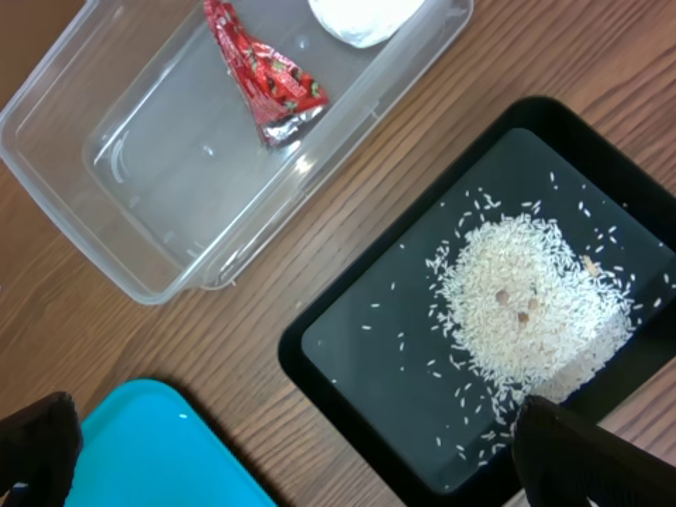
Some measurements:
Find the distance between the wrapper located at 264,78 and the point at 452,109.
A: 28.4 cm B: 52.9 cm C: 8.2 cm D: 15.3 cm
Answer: D
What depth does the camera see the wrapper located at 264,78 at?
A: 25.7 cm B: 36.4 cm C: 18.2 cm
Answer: B
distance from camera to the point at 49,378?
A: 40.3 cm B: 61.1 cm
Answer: A
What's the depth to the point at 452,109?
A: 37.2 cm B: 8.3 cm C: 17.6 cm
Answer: A
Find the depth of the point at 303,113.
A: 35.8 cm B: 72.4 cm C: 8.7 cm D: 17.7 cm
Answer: A
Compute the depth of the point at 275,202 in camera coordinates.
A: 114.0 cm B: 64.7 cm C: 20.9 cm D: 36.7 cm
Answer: D
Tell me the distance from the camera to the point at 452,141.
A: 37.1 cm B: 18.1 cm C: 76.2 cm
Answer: A
